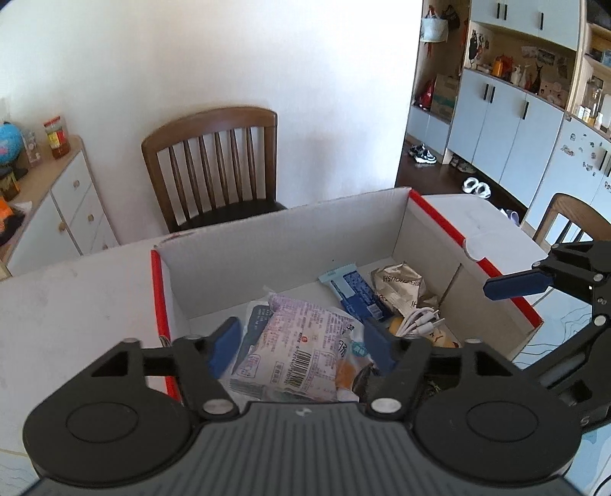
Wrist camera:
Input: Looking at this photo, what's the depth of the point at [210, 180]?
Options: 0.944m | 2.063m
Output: 0.944m
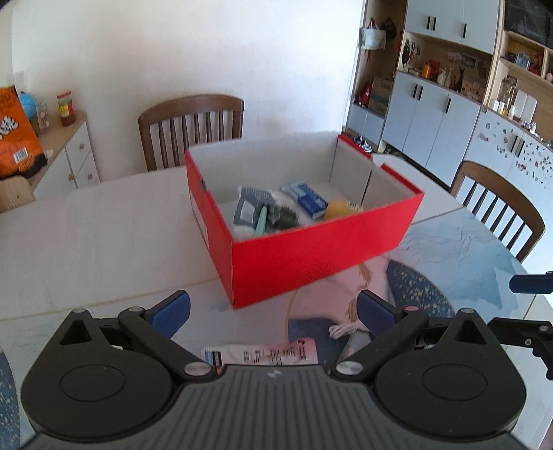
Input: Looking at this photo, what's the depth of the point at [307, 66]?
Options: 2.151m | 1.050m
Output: 1.050m
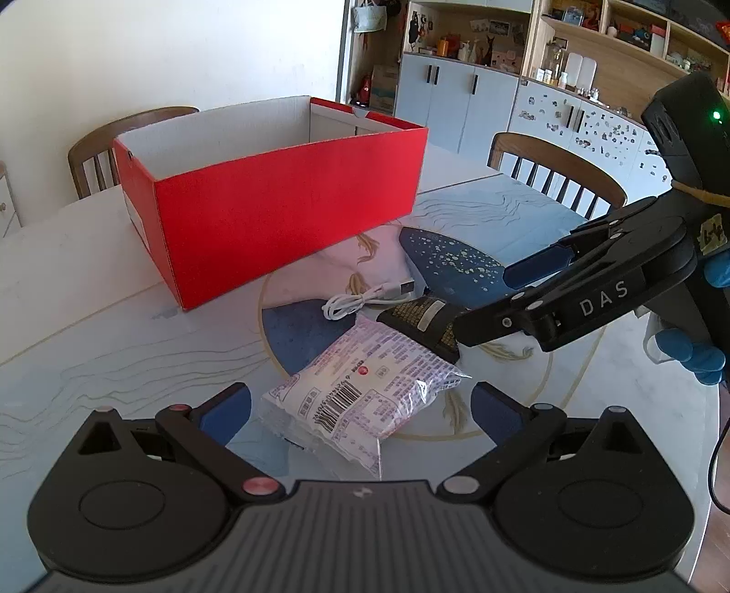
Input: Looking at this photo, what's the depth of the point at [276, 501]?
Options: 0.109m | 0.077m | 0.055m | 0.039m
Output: 0.055m
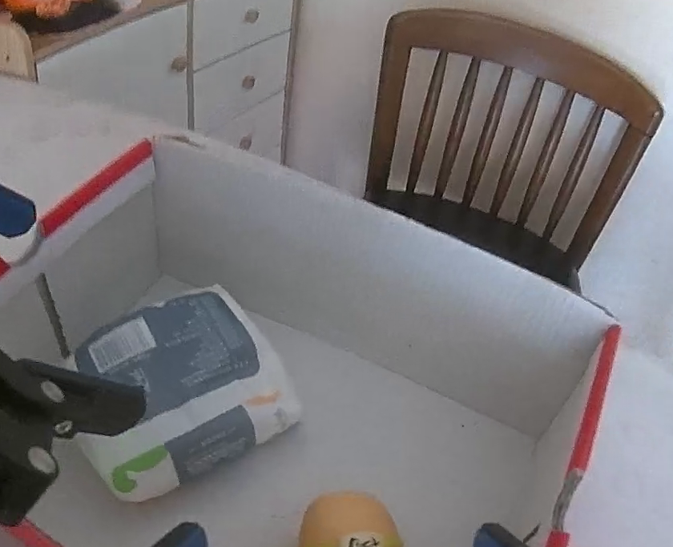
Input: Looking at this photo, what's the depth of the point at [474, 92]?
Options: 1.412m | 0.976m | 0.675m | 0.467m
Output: 0.976m
